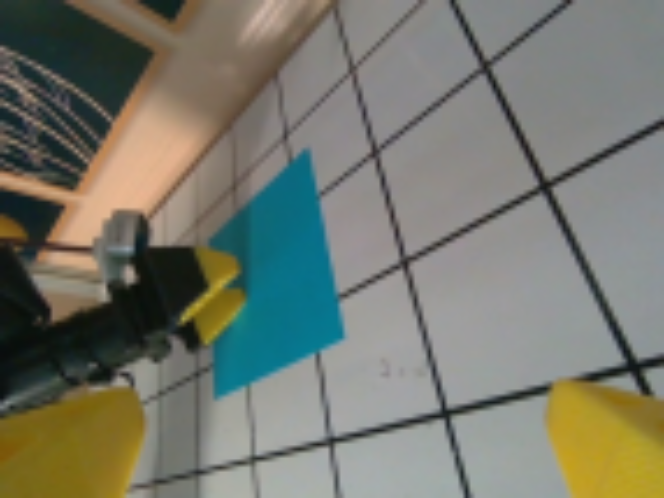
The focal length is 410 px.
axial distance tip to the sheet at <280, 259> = 28.1 cm
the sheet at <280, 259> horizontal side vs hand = Left
